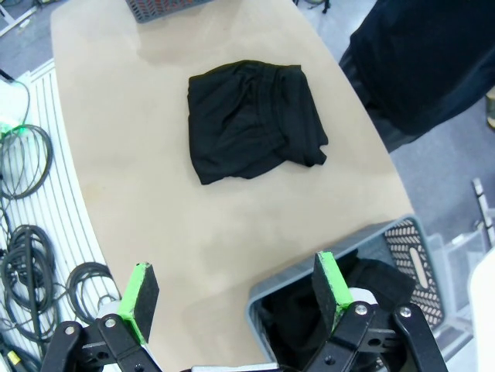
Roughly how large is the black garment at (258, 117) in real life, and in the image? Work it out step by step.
True size: about 23.9 cm
Opposite edges: (189, 131), (314, 106)
Size in the image = sqrt((314 - 189)^2 + (131 - 106)^2) = 127 px
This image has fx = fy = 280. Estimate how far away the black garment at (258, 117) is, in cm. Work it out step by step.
Depth = focal length * true size / size in the image = 280 * 23.9 / 127 = 52.7 cm
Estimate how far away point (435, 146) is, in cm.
148.9
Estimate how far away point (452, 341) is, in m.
1.314
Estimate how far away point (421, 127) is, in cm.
59.9
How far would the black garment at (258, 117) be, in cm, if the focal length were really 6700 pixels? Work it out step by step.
Depth = focal length * true size / size in the image = 6700 * 23.9 / 127 = 1260.9 cm
